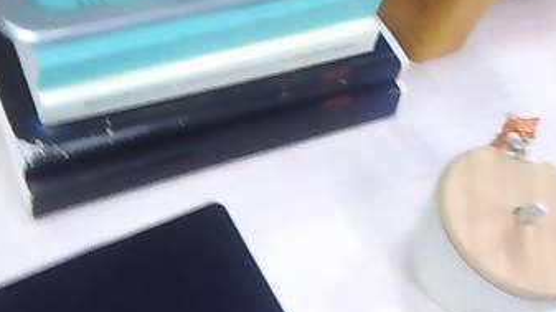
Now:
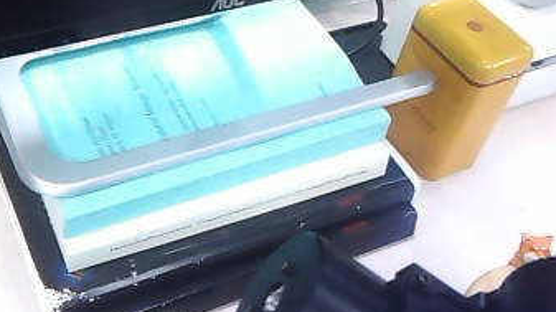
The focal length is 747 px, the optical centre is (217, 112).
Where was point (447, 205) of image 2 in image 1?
[432, 87]
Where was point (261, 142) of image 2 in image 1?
[249, 5]
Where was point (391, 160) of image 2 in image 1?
[381, 37]
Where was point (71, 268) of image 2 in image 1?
[45, 120]
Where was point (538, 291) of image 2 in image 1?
moved
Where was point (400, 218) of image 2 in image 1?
[383, 96]
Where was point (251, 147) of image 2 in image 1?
[238, 10]
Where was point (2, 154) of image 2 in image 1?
out of view
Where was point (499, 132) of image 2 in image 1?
[490, 18]
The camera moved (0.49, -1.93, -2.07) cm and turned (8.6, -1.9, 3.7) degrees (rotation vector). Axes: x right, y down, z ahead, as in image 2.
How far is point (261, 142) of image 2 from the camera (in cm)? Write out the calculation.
Match in image 1: (249, 5)
Lens distortion: small
Without the rotation = (249, 5) rotated by (-8.6, 1.9, -3.7) degrees = (270, 115)
Shift in y = 115 - 142 = -27 px
Pixels from centre = 115 - 112 = 3 px
Depth = (focal length * move down - pixels from centre * move ahead) / shift = (747 * (-1.93) - 3 * (-2.07)) / (-27) = (-1441.71 - (-6.21)) / (-27) = -1435.5 / (-27) = 53.2 cm
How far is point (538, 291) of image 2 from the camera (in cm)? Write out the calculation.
Match in image 1: it moved, so can't triangulate
Estimated depth: about 26.1 cm
